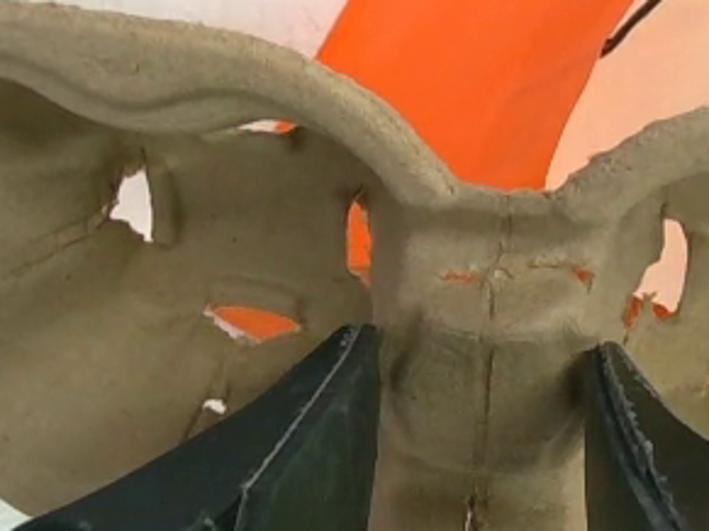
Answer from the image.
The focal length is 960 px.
Along the viewing direction, how far away is pixel (383,220)? Answer: 5.7 in
Find the depth of pixel (644,222). Answer: 5.6 in
Which one is closer up, pixel (539,403) or pixel (132,395)? Answer: pixel (539,403)
Camera distance of pixel (517,286)? Answer: 5.4 in
Find the depth of pixel (101,293). Answer: 7.3 in
What's the distance to pixel (123,269) from the camera position? Answer: 7.4 in
Report the point-to-point distance between pixel (101,293) and pixel (132,395). Answer: 0.8 in
